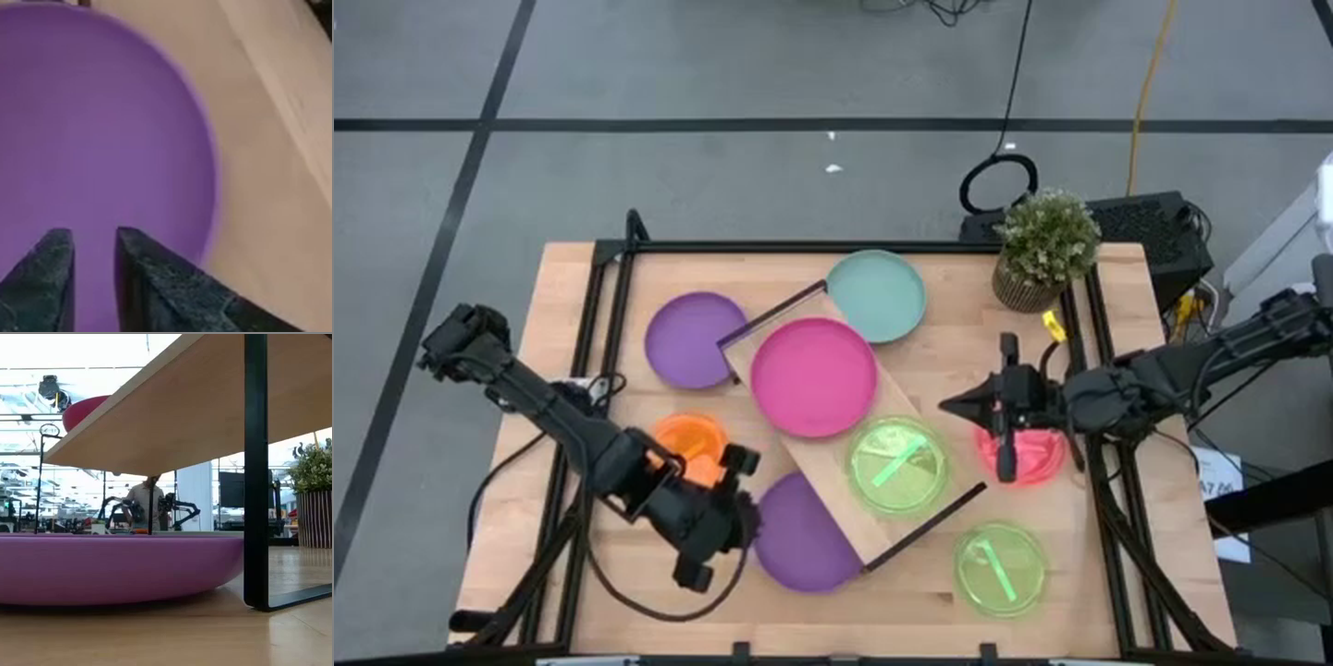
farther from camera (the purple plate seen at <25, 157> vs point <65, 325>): the purple plate seen at <25, 157>
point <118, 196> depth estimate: 0.284 metres
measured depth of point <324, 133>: 0.308 metres
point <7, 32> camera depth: 0.282 metres
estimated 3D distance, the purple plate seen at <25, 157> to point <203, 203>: 0.096 metres
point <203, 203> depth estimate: 0.273 metres
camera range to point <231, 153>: 0.300 metres
